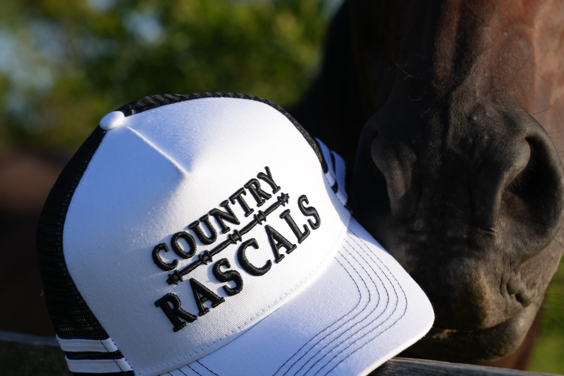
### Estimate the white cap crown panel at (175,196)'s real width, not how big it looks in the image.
approx. 16.6 centimeters

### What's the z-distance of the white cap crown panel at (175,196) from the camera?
approx. 42.8 centimeters

